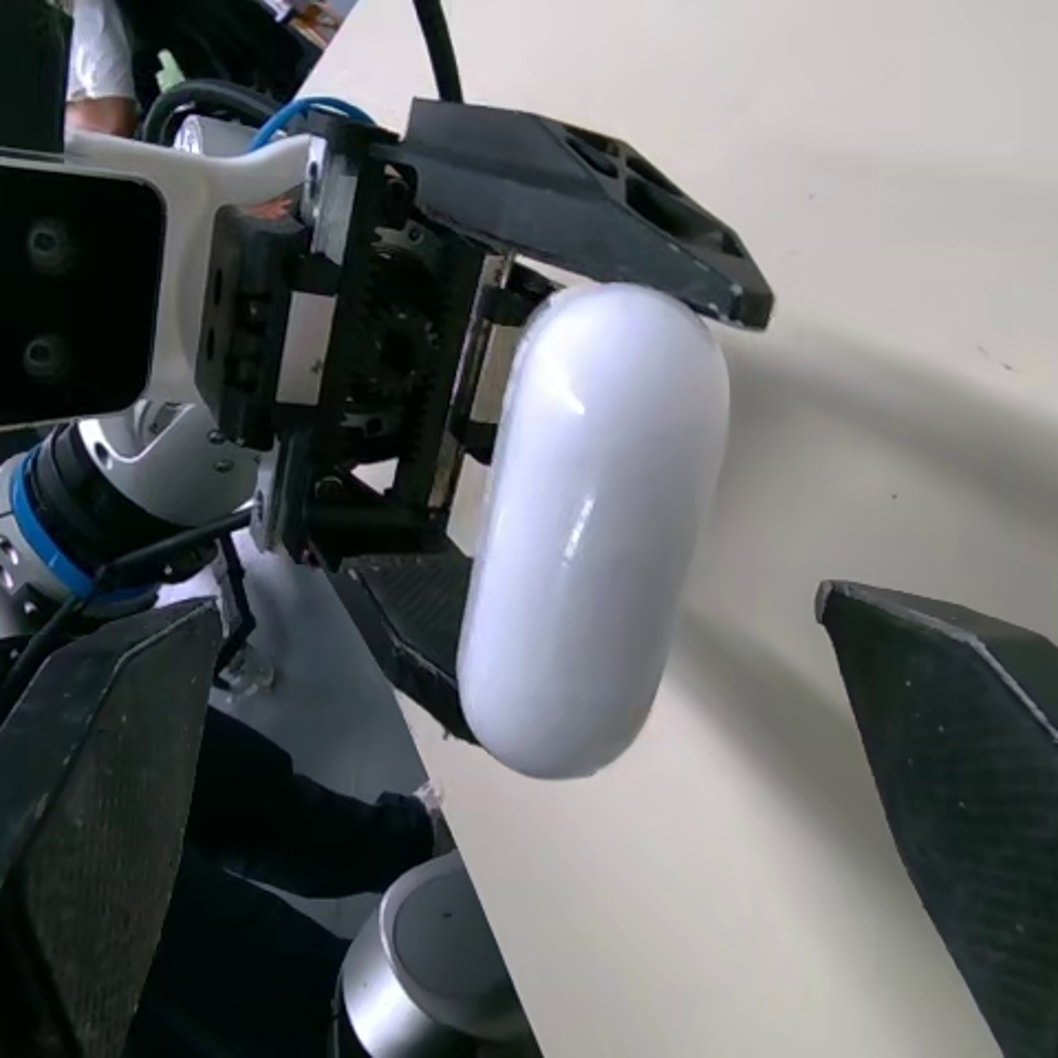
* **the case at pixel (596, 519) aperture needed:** 21 mm.
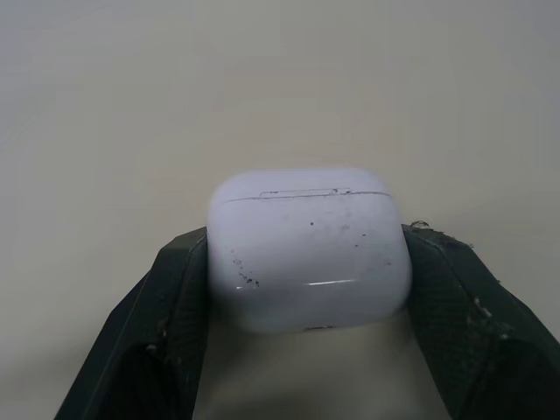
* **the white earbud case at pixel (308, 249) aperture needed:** 47 mm.
